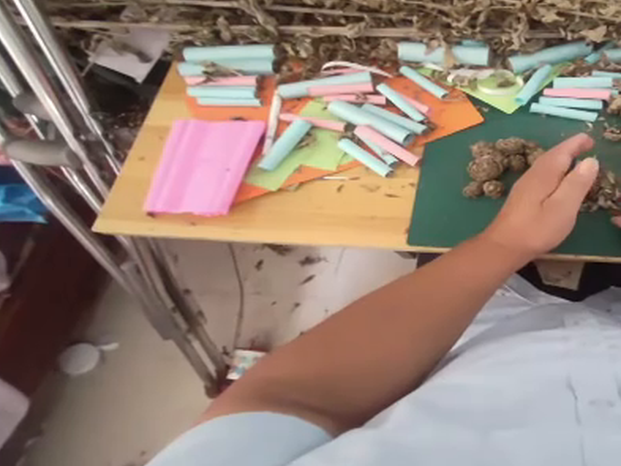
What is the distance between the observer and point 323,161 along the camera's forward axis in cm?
58.5

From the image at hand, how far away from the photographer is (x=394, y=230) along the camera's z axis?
20.82 inches

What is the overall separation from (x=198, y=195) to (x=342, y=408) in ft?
1.089

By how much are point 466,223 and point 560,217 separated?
0.126 meters

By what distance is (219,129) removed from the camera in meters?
0.616

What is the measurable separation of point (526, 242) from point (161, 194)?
1.289 ft

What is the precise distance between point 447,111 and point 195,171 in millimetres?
277

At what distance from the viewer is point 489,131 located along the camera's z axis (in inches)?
21.00

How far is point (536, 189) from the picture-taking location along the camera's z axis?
0.396 m

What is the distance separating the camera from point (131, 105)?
0.874 meters

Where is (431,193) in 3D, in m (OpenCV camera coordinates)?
(0.123, -0.055, 0.528)

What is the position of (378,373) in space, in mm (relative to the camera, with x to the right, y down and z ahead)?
(49, 132, 376)

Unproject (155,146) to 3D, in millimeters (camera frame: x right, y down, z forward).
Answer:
(-157, -129, 657)

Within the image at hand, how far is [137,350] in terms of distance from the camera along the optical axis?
1451mm

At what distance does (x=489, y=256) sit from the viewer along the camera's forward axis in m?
0.403

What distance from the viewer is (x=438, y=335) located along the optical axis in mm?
394
